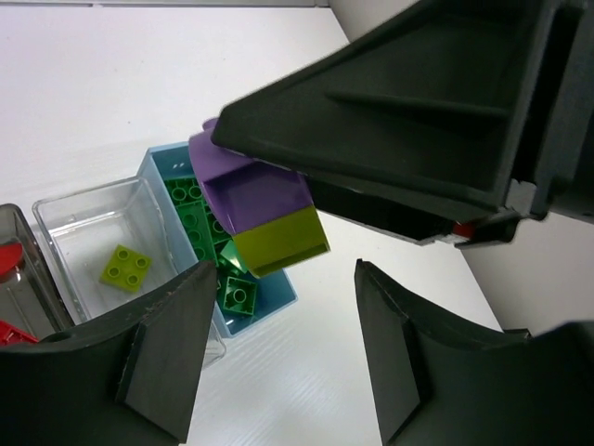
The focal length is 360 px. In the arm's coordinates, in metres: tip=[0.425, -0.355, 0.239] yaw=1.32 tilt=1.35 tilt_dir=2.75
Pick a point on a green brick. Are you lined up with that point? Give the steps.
Green brick: pixel (126, 268)
Going straight down, the gripper lands at: (284, 268)
Offset right in the picture ~ -0.036 m
Offset up in the picture ~ 0.048 m
Picture right, in the arm's axes = (cos(yaw), sin(yaw)) = (cos(1.32), sin(1.32)) = (0.248, 0.969)
Picture up, in the arm's axes = (-sin(yaw), cos(yaw)) = (-0.969, 0.248)
Move = offset right * picture right + offset up * picture up = -0.036 * (0.248, 0.969) + 0.048 * (-0.969, 0.248) = (-0.055, -0.023) m
Goal = tip + move = (0.425, -0.355) + (-0.055, -0.023) = (0.370, -0.378) m
Length of the move = sqrt((-0.055)**2 + (-0.023)**2) = 0.060 m
Lined up (within 0.02 m)? 0.060 >= 0.02, so no
